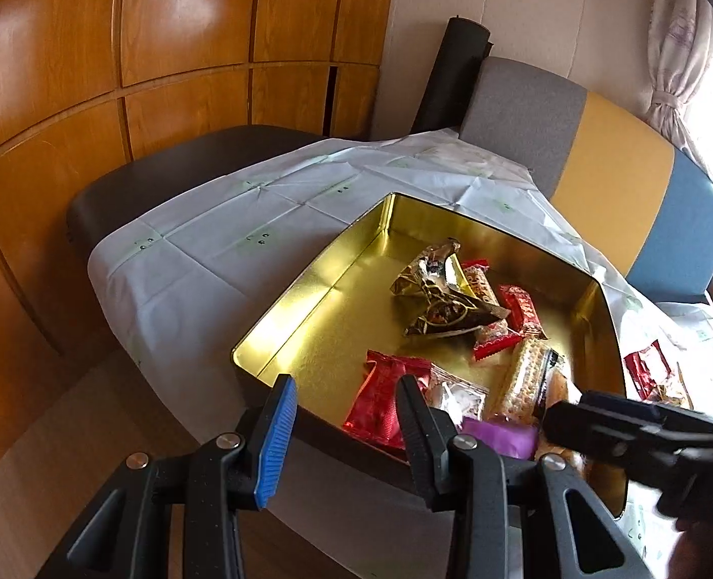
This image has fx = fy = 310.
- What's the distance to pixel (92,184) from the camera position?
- 42.6 centimetres.
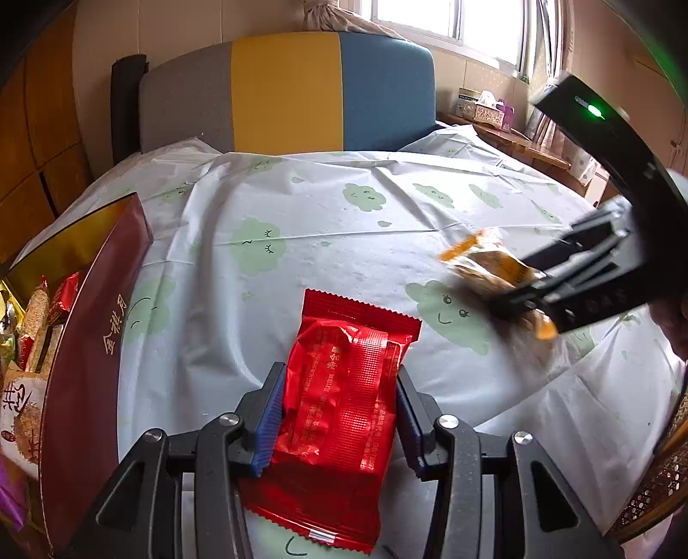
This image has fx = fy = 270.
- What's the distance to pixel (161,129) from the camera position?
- 62.4 centimetres.
